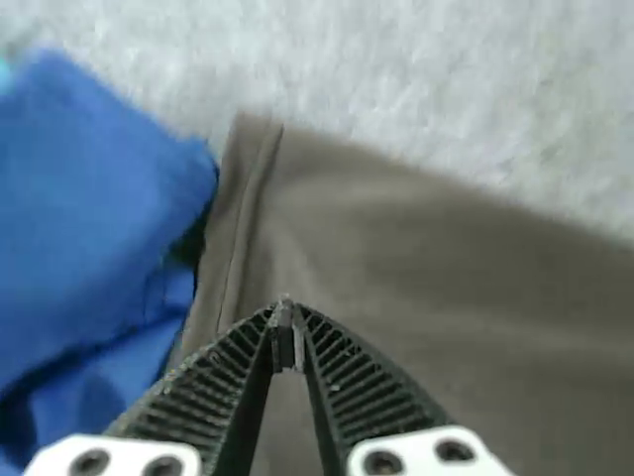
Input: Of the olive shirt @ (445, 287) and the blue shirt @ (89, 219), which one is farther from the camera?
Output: The olive shirt.
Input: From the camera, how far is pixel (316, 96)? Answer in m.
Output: Roughly 0.180 m.
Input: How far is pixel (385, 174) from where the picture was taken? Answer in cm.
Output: Roughly 17.9 cm.
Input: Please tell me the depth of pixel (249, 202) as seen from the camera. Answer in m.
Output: Roughly 0.179 m.
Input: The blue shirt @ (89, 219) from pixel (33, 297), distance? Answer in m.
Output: Roughly 0.024 m.
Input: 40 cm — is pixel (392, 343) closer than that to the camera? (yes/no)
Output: Yes.
